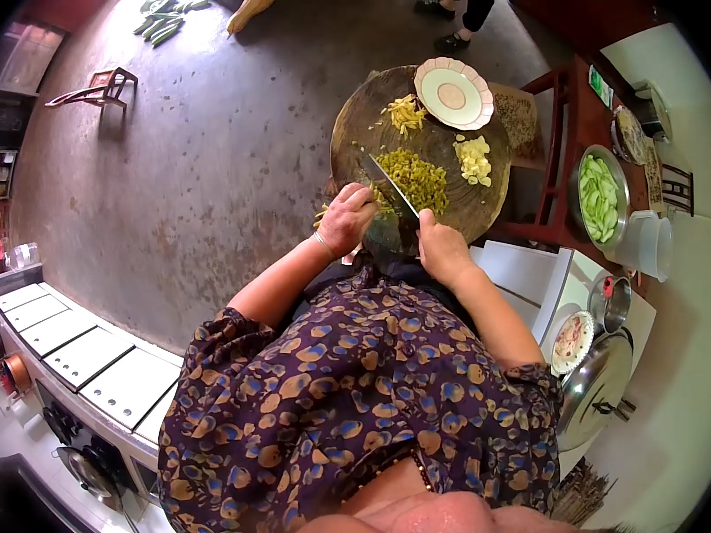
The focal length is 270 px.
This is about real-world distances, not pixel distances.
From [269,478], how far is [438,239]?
0.36 meters

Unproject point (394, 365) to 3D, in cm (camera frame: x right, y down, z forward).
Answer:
(3.6, 8.8, 23.3)

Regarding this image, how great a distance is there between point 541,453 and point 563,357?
0.56 meters

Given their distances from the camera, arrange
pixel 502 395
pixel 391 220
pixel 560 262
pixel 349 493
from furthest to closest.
pixel 560 262 → pixel 391 220 → pixel 502 395 → pixel 349 493

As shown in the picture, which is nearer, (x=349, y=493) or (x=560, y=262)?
(x=349, y=493)

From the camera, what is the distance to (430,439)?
160 millimetres

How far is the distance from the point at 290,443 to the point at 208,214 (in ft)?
4.43

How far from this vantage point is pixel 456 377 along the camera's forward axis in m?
0.21

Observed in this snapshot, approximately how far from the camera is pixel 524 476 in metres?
0.14

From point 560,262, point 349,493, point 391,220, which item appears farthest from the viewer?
point 560,262

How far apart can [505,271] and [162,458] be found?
1.07 m

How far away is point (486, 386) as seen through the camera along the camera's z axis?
20.1 centimetres

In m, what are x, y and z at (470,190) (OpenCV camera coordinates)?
(0.235, -0.158, 0.511)

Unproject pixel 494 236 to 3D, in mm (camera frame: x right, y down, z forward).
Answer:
(678, -155, 1211)

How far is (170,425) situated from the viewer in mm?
169

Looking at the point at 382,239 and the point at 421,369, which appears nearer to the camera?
the point at 421,369

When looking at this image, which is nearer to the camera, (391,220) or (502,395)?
(502,395)

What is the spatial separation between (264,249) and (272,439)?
1.23 metres

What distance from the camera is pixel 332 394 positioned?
0.20 meters

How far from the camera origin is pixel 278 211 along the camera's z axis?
49.54 inches

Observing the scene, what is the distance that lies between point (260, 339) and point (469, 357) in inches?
9.41

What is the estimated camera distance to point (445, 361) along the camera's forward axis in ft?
0.73

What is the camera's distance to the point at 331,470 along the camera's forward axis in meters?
0.13
